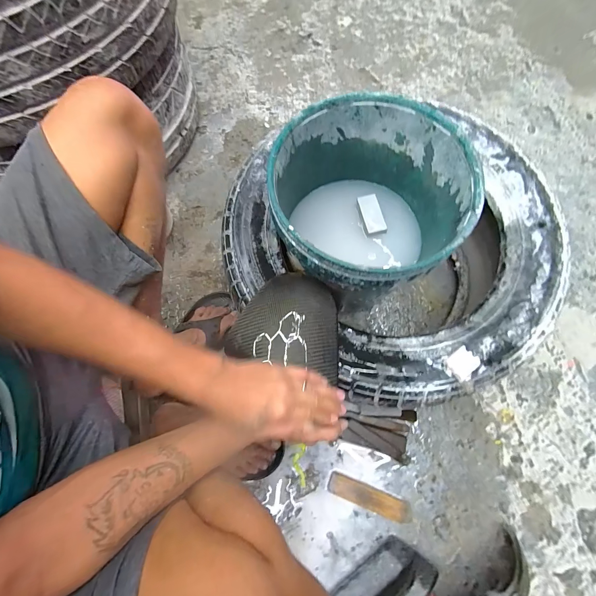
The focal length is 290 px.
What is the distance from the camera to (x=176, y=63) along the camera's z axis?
0.693 meters

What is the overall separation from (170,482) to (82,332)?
177mm

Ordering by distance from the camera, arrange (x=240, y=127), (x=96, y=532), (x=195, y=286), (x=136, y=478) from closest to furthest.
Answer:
(x=96, y=532) → (x=136, y=478) → (x=195, y=286) → (x=240, y=127)

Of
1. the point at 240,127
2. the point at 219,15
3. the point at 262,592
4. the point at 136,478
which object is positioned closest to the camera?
the point at 262,592

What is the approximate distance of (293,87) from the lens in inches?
36.48

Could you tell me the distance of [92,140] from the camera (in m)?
0.367

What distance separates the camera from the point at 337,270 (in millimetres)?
400

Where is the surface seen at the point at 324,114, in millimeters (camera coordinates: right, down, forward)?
(43, -296, 474)

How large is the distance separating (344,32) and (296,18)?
0.604ft

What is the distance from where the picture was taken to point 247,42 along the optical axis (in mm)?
1022

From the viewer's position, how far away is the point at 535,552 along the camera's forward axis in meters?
0.568

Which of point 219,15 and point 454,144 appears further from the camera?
point 219,15

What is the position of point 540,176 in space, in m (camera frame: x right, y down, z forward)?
(0.444, -0.223, 0.539)

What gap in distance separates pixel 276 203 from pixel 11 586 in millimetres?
434

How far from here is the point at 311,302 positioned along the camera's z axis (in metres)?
0.458

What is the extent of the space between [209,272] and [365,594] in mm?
710

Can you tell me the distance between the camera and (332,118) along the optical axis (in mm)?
488

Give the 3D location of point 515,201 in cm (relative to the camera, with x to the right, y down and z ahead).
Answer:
(39.4, -17.5, 53.1)

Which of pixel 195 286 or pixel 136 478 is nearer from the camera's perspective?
pixel 136 478

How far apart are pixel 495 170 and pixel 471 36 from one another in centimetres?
80.0

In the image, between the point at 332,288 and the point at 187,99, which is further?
the point at 187,99

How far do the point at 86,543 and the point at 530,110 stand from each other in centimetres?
133.4

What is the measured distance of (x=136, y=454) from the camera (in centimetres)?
30.6
